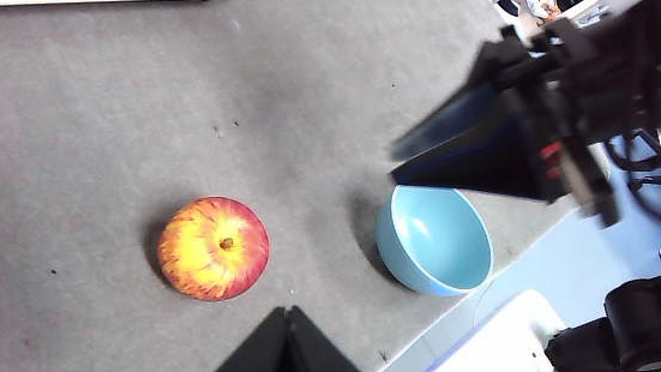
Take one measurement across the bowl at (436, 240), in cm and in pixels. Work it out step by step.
Real size ≈ 11.5 cm
Opposite edges: (375, 238), (490, 244)
Apparent size = √((490 - 375)² + (244 - 238)²) = 115 px
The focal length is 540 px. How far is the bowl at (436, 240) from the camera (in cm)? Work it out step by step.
Depth = focal length · real size / apparent size = 540 · 11.5 / 115 = 54.0 cm
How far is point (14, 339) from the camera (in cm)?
33.6
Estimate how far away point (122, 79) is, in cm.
46.6
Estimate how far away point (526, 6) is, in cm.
184.9
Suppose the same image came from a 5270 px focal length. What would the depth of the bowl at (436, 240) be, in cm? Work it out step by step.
Depth = focal length · real size / apparent size = 5270 · 11.5 / 115 = 527.0 cm
